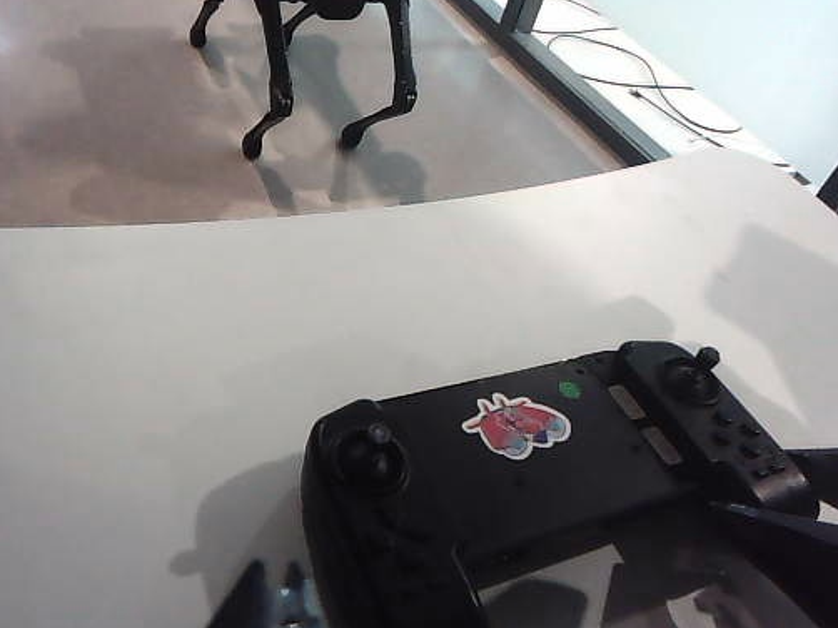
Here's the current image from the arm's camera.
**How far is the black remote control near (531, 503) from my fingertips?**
~24.9 centimeters

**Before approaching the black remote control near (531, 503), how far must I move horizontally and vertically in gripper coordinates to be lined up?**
8.7 centimeters right and 15.6 centimeters down

